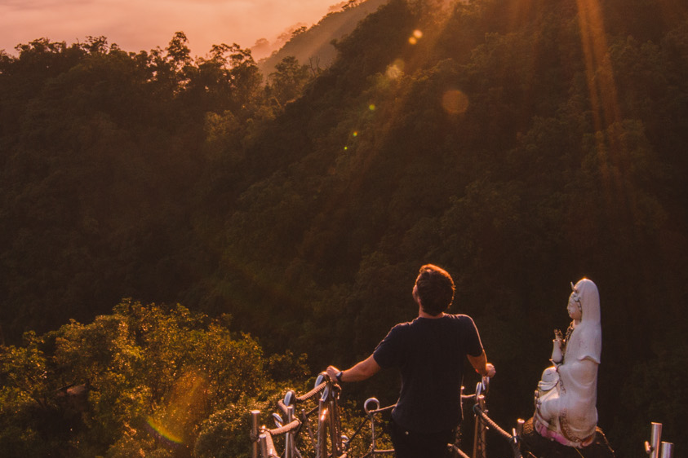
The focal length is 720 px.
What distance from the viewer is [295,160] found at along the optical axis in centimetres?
2482

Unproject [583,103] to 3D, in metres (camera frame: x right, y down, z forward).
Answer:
(5.75, -3.10, 18.05)

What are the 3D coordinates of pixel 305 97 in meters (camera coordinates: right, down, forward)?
(-1.52, -4.93, 26.72)

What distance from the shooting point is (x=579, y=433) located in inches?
189

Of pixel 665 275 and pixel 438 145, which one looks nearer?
pixel 665 275

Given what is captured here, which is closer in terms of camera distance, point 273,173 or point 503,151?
point 503,151

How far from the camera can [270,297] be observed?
2135 centimetres

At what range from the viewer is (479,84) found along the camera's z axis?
1998cm

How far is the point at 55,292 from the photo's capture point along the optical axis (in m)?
25.0

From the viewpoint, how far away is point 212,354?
15.4m

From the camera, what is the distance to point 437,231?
57.9ft

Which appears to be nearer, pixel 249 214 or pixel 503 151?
pixel 503 151

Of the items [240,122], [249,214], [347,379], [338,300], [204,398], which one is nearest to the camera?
[347,379]

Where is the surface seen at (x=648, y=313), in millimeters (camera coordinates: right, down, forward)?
(6671, 1847, 16653)

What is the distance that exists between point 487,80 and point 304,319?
27.3 feet

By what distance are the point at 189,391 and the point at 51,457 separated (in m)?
3.64

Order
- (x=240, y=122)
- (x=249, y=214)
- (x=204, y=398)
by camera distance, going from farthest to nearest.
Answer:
(x=240, y=122) > (x=249, y=214) > (x=204, y=398)

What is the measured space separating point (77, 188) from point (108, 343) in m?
13.1

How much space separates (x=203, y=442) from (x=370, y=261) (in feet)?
25.0

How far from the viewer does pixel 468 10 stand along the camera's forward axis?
2431 centimetres

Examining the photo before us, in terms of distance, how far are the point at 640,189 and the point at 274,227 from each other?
10306 mm

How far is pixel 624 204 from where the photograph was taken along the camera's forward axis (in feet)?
53.8

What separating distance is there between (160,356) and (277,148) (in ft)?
38.7
